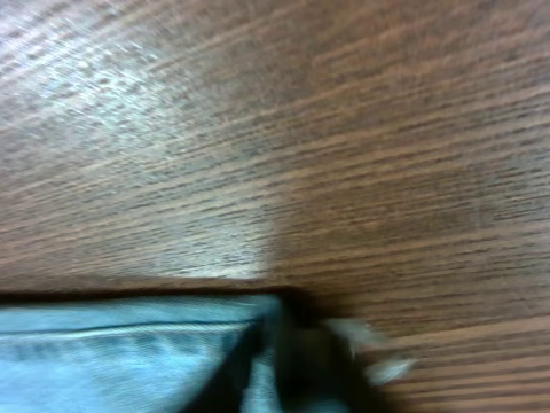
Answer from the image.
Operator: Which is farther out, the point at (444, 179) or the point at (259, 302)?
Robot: the point at (259, 302)
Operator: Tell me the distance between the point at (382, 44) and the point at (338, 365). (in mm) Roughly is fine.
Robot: 59 mm
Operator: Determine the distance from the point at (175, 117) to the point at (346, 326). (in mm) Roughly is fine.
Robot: 62 mm
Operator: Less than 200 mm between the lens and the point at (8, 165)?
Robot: yes
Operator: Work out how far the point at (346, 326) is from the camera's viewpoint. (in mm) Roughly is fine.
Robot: 91 mm
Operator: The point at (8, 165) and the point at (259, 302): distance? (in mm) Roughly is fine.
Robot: 69 mm
